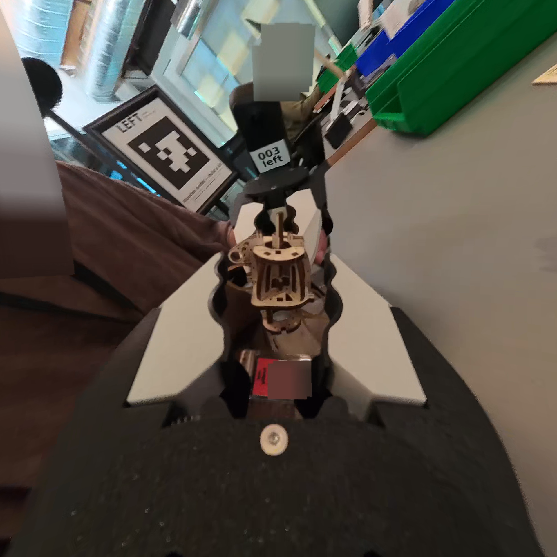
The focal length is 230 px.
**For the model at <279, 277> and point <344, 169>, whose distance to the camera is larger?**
Point <344, 169>

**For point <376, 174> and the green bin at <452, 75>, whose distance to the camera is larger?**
Point <376, 174>

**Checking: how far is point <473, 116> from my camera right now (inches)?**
~13 in

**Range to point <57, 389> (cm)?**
~21 cm

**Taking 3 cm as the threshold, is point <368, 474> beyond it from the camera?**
Yes

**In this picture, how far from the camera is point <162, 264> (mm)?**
~337 mm

